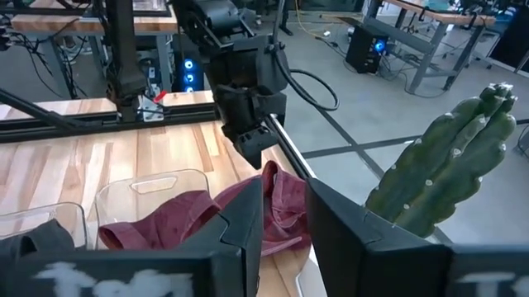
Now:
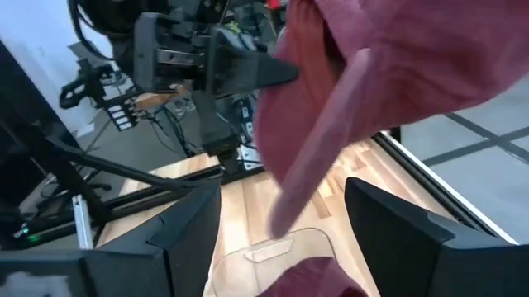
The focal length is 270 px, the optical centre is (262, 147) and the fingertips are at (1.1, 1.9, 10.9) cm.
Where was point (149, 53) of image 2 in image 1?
out of view
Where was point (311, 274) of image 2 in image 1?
[186, 202]
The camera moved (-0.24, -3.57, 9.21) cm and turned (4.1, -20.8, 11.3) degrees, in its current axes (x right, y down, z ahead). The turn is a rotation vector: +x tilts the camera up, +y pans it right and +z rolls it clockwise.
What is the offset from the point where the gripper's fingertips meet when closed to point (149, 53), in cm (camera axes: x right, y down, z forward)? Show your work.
Same point in image 1: out of view, so can't triangulate
Depth ≈ 19.7 cm
Right of the camera = (x − centre x) × depth / focal length = (149 − 262) × 19.7 / 270 = -8.2 cm
Down from the camera = (y − centre y) × depth / focal length = (53 − 147) × 19.7 / 270 = -6.9 cm
From the fingertips = (right, down, depth) − fingertips = (-8.2, -6.9, 19.7) − (1.1, 1.9, 10.9) = (-9.3, -8.8, 8.8) cm
Between the fingers? no
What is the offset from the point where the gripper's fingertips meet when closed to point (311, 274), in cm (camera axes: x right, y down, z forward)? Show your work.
Same point in image 1: (186, 202)
Lens distortion: small
Corrected for the turn = (186, 202) rotated by (-4.1, 20.8, -11.3) degrees = (299, 225)
Parallax in y = 225 − 274 = -49 px
Pixels from centre = 225 − 147 = 78 px
Depth = (focal length × move down − pixels from centre × move ahead) / parallax = (270 × (-3.57) − 78 × 9.21) / (-49) = (-963.9 − 718.38) / (-49) = -1682.28 / (-49) = 34.3 cm
Right of the camera ≈ 6.2 cm
Down from the camera ≈ 16.3 cm
From the fingertips = (right, down, depth) − fingertips = (6.2, 16.3, 34.3) − (1.1, 1.9, 10.9) = (5.1, 14.4, 23.4) cm
Between the fingers? no
